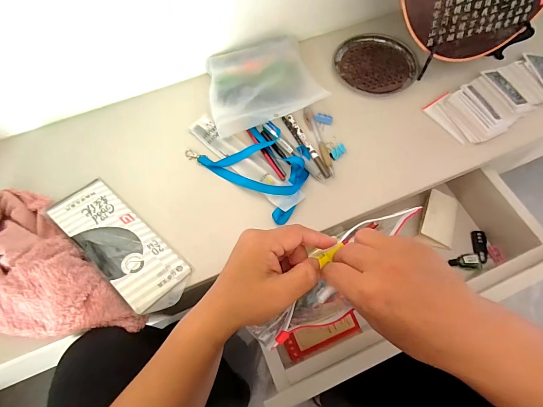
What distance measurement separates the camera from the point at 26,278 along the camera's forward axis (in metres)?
0.374

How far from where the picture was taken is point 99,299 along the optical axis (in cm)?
37.4

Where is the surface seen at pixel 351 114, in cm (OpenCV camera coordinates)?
(13.6, -15.0, 51.2)

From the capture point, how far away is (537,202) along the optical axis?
0.938 metres

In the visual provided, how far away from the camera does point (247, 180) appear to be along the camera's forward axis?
17.83 inches

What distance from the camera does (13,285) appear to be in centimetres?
37.4

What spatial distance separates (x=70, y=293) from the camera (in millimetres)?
372

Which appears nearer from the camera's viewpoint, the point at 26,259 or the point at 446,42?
the point at 26,259

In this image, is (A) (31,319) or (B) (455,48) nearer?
(A) (31,319)

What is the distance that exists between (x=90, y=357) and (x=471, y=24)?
73.2cm

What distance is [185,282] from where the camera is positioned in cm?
39.7

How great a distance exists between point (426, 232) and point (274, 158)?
12.17 inches

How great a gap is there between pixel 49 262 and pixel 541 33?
0.931 meters

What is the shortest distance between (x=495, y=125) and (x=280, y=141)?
348 mm

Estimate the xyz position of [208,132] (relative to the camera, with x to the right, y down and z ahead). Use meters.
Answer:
(-0.102, -0.116, 0.491)

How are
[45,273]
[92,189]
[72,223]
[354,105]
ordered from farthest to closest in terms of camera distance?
[354,105] → [92,189] → [72,223] → [45,273]

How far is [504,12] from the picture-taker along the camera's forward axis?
1.574ft

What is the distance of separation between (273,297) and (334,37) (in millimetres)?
520

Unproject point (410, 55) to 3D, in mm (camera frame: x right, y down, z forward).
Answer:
(258, -277, 563)

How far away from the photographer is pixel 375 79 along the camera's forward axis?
53.7 centimetres

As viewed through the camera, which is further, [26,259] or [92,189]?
[92,189]

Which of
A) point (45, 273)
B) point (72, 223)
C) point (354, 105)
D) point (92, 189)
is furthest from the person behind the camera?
point (354, 105)

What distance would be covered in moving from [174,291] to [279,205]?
0.180 metres
